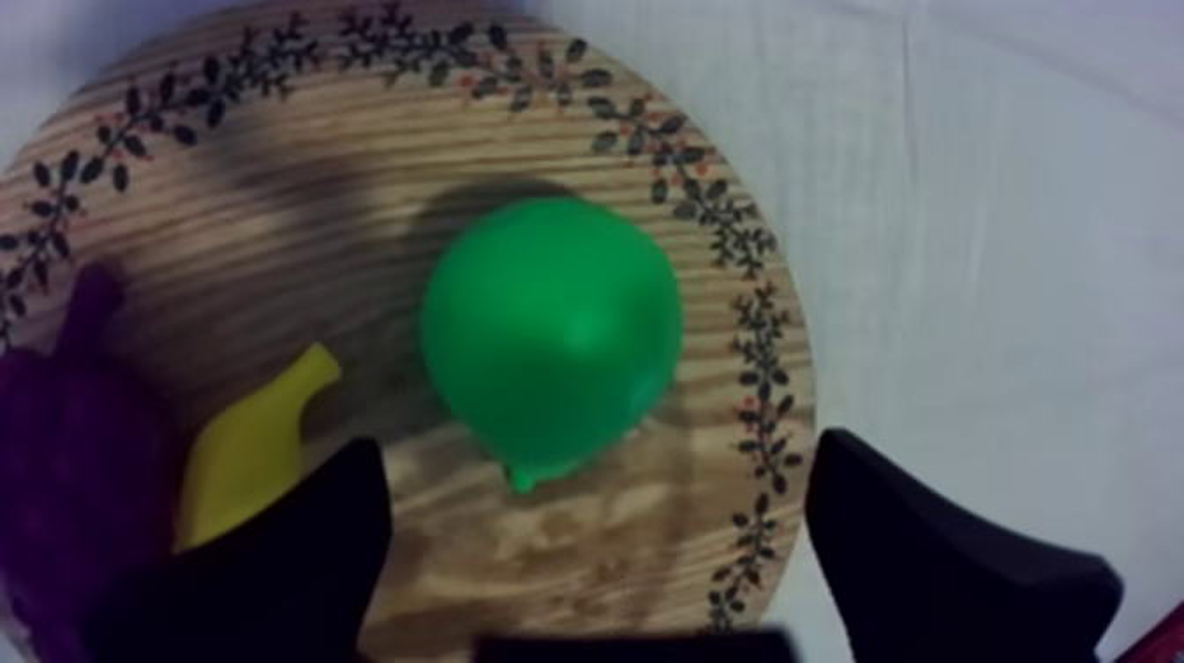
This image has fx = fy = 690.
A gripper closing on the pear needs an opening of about 7.1 centimetres.
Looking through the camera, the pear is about 16.9 centimetres away.
